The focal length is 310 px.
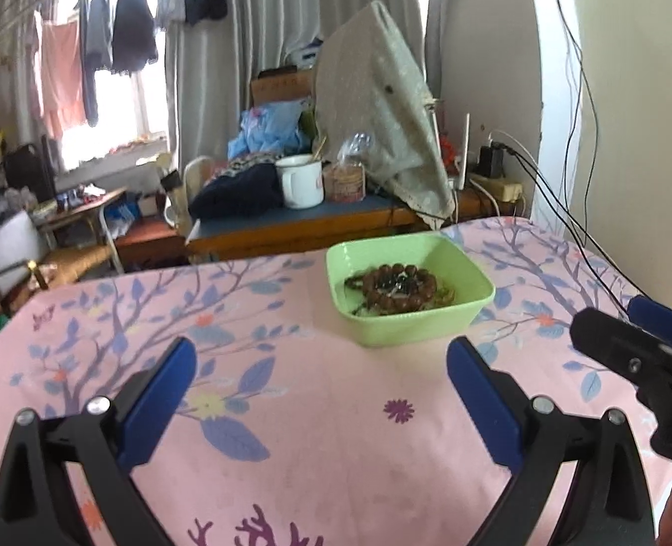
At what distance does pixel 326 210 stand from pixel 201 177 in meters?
0.76

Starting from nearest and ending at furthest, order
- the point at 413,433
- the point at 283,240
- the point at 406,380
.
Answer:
1. the point at 413,433
2. the point at 406,380
3. the point at 283,240

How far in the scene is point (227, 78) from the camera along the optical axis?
49.69 inches

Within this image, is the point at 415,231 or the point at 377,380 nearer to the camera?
the point at 377,380

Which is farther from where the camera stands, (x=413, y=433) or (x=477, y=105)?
(x=477, y=105)

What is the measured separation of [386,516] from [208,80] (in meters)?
1.77

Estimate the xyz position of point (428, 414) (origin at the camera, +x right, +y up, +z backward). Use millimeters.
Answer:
(80, -122, -237)

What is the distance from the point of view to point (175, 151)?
1.43 meters

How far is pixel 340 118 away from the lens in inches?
26.85

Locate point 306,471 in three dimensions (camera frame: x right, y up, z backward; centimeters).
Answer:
(-2.1, -15.4, -20.1)

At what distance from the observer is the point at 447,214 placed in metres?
0.53

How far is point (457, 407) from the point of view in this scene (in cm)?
23.8

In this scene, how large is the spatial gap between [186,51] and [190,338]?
1.60 meters

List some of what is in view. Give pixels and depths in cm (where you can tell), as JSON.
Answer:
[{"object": "white mug", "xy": [299, 182], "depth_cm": 52.8}, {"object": "brown bead bracelet", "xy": [398, 280]}, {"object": "pink tablecloth", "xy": [316, 442], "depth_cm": 22.4}, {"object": "light green square dish", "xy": [465, 273], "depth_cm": 35.5}]

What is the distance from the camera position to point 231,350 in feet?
1.04

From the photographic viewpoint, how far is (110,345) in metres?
0.32

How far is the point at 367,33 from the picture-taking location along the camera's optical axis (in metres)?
0.44

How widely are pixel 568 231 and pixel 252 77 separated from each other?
1.50 meters
